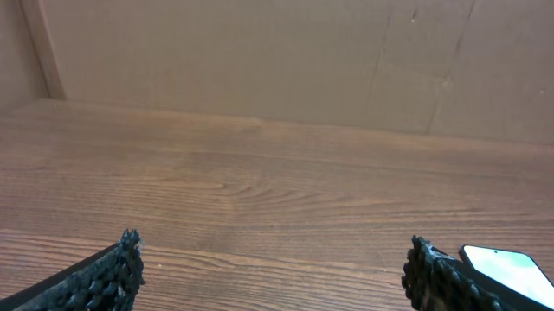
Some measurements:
Query: Looking at this frame, how far are the fingertips from the phone? Report lengths in centimetres.
Result: About 33.6 cm
